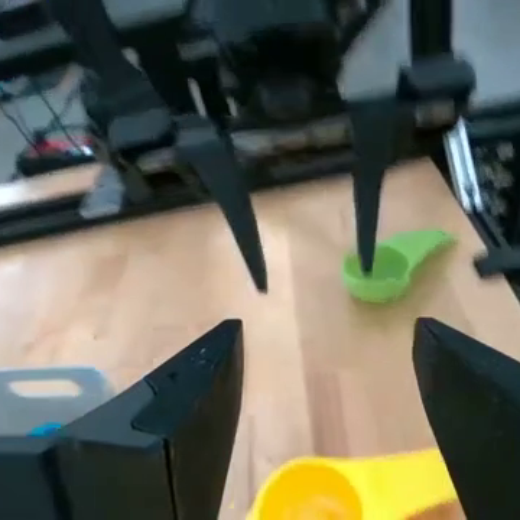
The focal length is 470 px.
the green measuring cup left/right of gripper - Right
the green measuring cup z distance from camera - 42.1 cm
